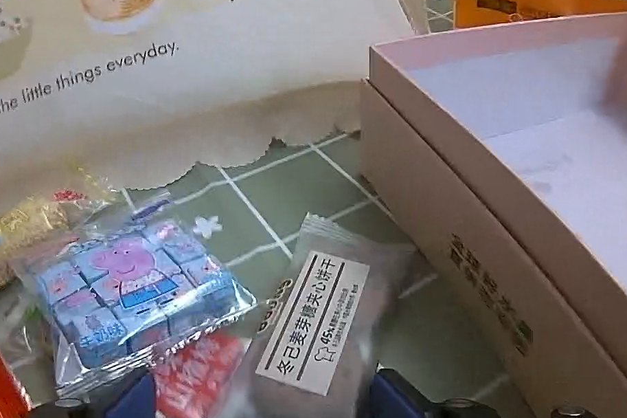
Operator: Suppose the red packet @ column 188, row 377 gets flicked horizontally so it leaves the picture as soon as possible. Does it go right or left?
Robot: Left
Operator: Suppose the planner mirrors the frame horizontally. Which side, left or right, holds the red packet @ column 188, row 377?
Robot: Right
